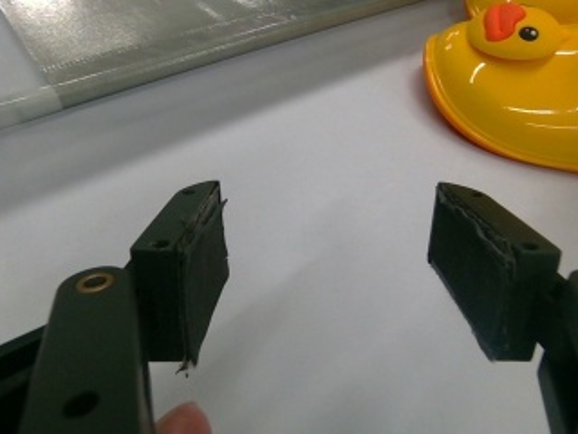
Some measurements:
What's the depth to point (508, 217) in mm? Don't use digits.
eighty-four millimetres

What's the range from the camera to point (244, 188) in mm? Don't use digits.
one hundred seventy-five millimetres

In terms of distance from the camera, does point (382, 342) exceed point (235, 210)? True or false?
false

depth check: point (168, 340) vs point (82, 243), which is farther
point (82, 243)

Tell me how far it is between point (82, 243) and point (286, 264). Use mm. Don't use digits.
seventy-eight millimetres

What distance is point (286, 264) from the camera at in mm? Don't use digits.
one hundred fifty-six millimetres

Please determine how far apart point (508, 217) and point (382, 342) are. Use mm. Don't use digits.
seventy-six millimetres

